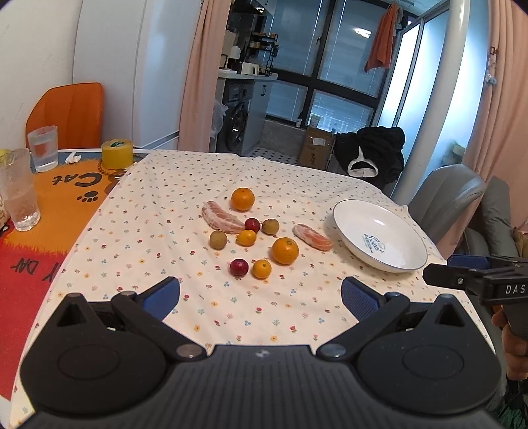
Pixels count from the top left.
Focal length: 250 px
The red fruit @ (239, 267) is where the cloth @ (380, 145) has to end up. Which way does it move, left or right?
Left
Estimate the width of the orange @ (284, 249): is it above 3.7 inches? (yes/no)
No
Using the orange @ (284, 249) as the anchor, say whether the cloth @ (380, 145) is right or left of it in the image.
Right
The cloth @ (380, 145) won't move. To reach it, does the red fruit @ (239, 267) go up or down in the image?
Up
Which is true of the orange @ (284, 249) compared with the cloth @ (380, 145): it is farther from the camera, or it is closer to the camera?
Closer
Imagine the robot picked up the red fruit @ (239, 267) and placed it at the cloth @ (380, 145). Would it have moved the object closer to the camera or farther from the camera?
Farther
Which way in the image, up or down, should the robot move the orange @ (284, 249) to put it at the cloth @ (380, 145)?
Up
